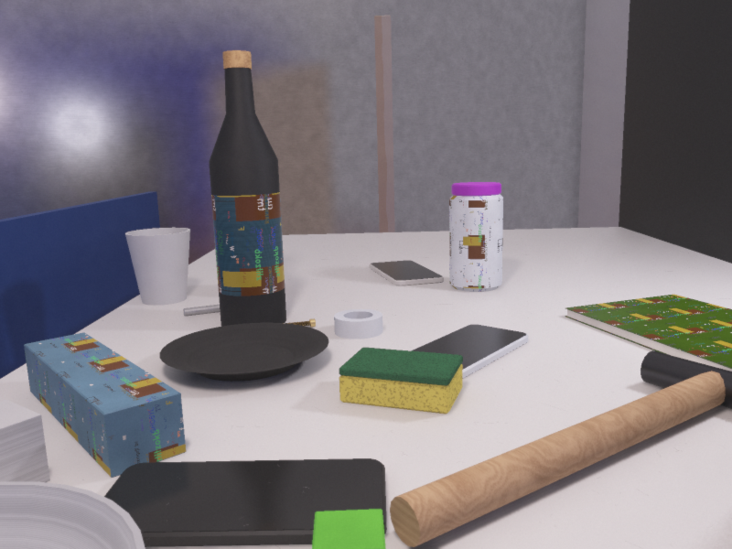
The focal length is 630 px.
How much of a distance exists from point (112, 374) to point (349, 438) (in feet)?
0.575

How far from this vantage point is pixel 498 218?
84.6cm

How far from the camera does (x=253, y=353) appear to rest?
613mm

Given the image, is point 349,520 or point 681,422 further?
point 681,422

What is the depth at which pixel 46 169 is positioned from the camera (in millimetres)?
2537

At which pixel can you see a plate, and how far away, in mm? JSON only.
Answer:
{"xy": [244, 350], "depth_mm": 622}

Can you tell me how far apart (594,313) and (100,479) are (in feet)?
1.719

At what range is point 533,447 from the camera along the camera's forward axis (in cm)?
36.1

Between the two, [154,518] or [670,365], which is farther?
[670,365]

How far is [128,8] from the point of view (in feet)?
8.547

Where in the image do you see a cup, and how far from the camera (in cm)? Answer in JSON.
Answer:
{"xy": [160, 263], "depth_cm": 82.0}

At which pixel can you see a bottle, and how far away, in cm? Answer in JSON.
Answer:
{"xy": [246, 207], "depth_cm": 67.9}

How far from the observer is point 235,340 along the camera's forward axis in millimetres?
642

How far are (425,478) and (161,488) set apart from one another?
154mm

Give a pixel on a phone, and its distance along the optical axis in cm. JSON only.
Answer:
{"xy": [477, 345], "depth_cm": 60.5}

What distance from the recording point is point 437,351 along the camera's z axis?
589mm

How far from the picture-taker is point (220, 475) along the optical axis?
14.76 inches

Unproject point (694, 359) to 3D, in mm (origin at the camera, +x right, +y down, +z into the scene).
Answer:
(290, 75, 558)

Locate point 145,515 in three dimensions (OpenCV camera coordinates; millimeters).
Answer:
(-117, 128, 335)

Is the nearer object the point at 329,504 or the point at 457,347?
the point at 329,504

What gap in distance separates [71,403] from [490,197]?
0.576 meters
